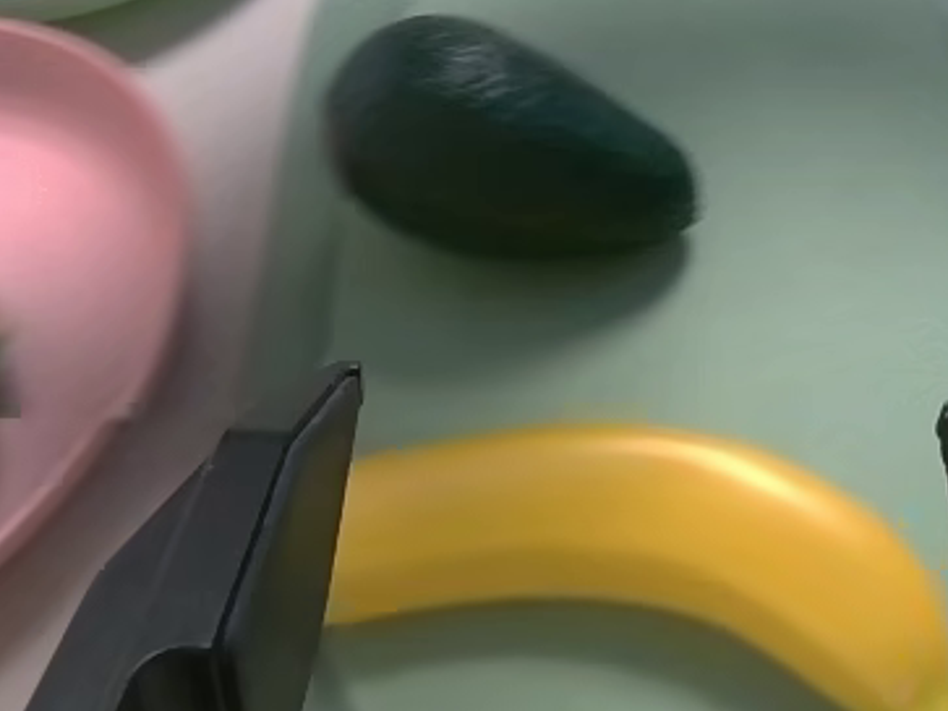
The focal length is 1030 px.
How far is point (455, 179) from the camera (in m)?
0.233
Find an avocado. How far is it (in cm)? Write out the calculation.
Pixel: (468, 137)
Opposite edges: (336, 74), (666, 239)
Size in pixels = √((666 - 336)² + (239 - 74)²) = 369 px
Real size ≈ 8.5 cm
Depth = focal length × real size / size in pixels = 1030 × 8.5 / 369 = 23.7 cm
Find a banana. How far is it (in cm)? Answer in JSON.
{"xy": [701, 529], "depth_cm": 18.9}
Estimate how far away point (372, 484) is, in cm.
19.7
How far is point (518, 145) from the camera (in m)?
0.229
